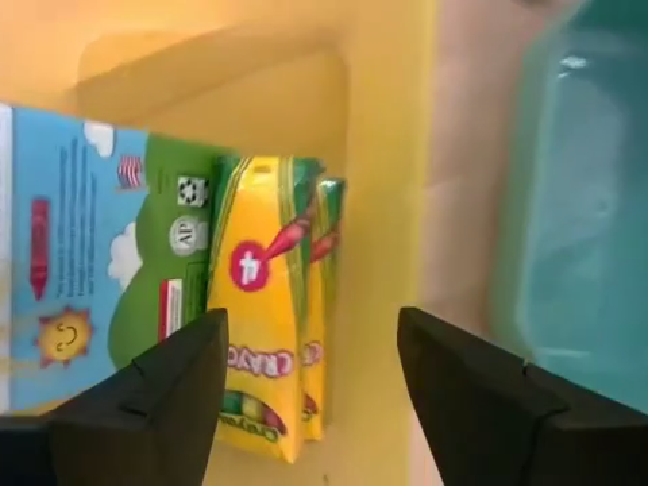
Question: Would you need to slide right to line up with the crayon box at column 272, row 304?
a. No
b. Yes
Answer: a

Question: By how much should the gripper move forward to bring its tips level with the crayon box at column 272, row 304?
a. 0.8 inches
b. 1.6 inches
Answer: a

